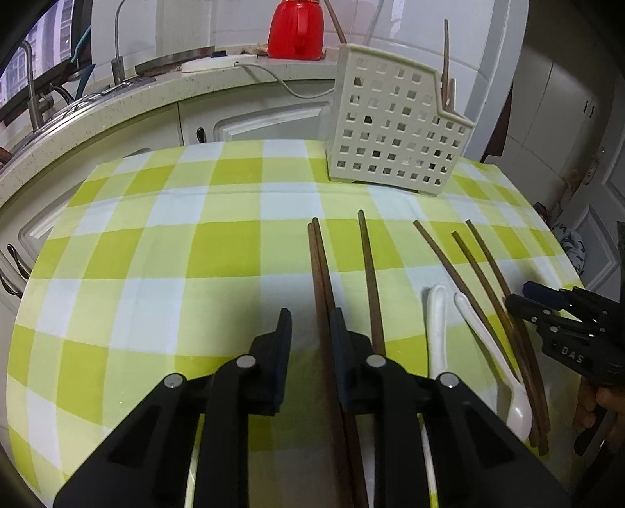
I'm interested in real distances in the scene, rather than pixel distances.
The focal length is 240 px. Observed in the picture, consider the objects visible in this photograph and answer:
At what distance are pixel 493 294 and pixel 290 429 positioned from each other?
204 millimetres

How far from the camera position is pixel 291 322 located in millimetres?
116

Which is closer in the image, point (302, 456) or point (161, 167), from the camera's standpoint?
point (302, 456)

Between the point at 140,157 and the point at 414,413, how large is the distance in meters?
0.403

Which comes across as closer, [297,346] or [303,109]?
[297,346]

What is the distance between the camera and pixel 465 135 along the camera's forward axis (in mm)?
192

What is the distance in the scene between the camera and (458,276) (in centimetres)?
18.4

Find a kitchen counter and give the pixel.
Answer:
(117, 102)

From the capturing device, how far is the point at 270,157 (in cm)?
27.5

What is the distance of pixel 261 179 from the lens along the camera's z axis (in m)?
0.242

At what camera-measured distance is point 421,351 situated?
14.2cm

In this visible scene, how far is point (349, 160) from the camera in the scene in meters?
0.231

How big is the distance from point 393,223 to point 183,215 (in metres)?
0.198

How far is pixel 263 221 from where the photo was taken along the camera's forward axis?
7.96 inches

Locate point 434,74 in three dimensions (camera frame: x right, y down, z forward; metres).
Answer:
(0.109, -0.163, 0.147)

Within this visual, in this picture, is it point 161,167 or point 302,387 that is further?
point 161,167

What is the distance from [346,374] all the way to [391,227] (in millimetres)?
171

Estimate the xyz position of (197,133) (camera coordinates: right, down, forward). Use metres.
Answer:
(-0.212, -0.231, 0.371)
